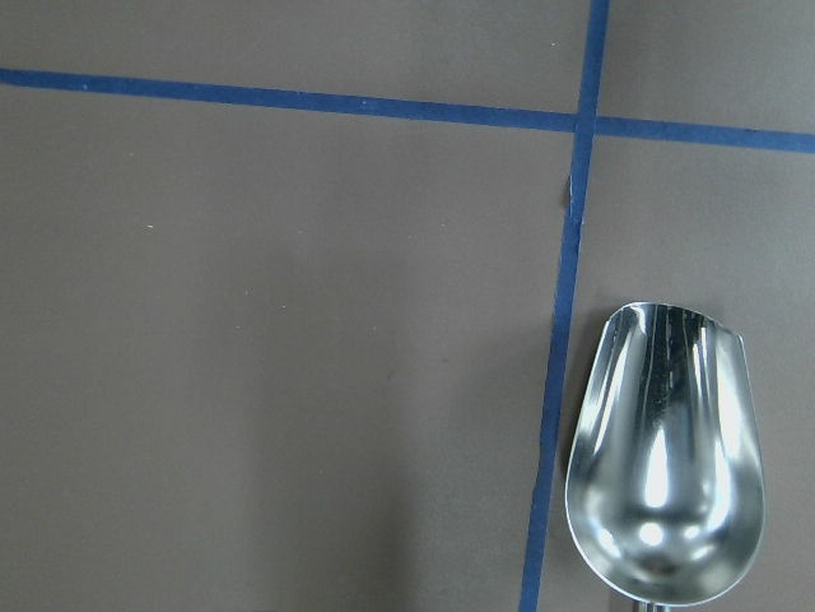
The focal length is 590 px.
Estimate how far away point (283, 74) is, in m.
0.33
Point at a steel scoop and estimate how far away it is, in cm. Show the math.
Pixel: (666, 478)
Endpoints: (571, 456), (759, 456)
Size in pixels = 759 - 571 = 188 px
Physical size ≈ 9.7 cm
Distance from the camera = focal length × physical size / size in pixels = 590 × 9.7 / 188 = 30.4 cm
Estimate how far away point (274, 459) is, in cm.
34.2
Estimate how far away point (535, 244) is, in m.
0.33
